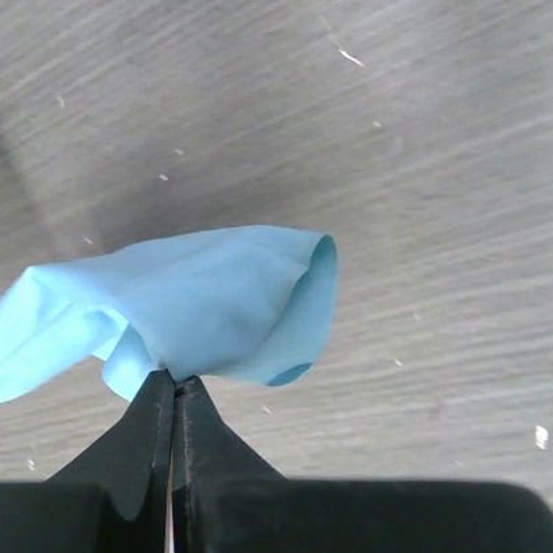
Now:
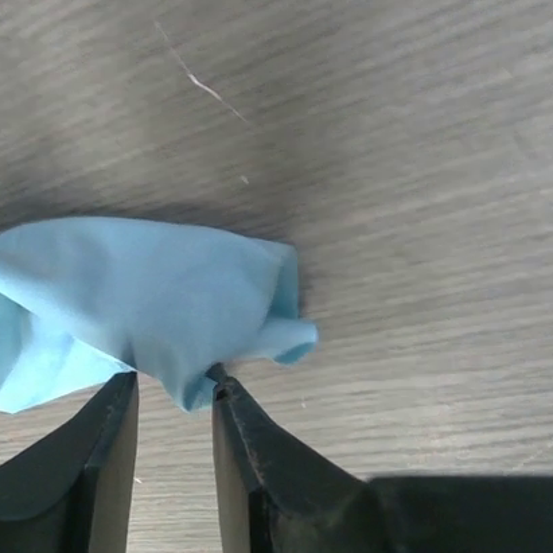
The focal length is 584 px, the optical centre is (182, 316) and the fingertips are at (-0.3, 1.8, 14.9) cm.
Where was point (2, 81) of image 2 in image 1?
[205, 65]
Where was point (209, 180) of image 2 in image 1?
[351, 127]
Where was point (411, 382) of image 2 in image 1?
[507, 287]
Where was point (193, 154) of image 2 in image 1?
[339, 107]
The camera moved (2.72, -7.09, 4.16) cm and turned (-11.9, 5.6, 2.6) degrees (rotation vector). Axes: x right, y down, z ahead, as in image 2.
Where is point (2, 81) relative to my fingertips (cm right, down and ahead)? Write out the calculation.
Same point in image 1: (205, 65)
Lens distortion: small
With the camera's turn undone = (205, 65) rotated by (11.9, -5.6, -2.6) degrees = (131, -96)
Parallax in y = -96 - 81 = -177 px
Pixels from centre = -96 - 316 = -412 px
Depth = (focal length * move down - pixels from centre * move ahead) / parallax = (584 * (-7.09) - (-412) * 4.16) / (-177) = (-4140.56 - (-1713.92)) / (-177) = -2426.64 / (-177) = 13.7 cm
Right of the camera = (x - centre x) * depth / focal length = (2 - 182) * 13.7 / 584 = -4.2 cm
Down from the camera = (y - centre y) * depth / focal length = (81 - 316) * 13.7 / 584 = -5.5 cm
Offset = (right, down, depth) - fingertips = (-4.2, -5.5, 13.7) - (-0.3, 1.8, 14.9) = (-3.9, -7.3, -1.2) cm
If I closed now, would that point be between the fingertips? no
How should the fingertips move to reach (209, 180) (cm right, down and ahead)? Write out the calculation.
Same point in image 1: (351, 127)
Lens distortion: small
With the camera's turn undone = (351, 127) rotated by (11.9, -5.6, -2.6) degrees = (291, -19)
Parallax in y = -19 - 180 = -199 px
Pixels from centre = -19 - 316 = -335 px
Depth = (focal length * move down - pixels from centre * move ahead) / parallax = (584 * (-7.09) - (-335) * 4.16) / (-199) = (-4140.56 - (-1393.6)) / (-199) = -2746.96 / (-199) = 13.8 cm
Right of the camera = (x - centre x) * depth / focal length = (209 - 182) * 13.8 / 584 = 0.6 cm
Down from the camera = (y - centre y) * depth / focal length = (180 - 316) * 13.8 / 584 = -3.2 cm
Offset = (right, down, depth) - fingertips = (0.6, -3.2, 13.8) - (-0.3, 1.8, 14.9) = (0.9, -5.0, -1.1) cm
If I closed now, would that point be between the fingertips? no
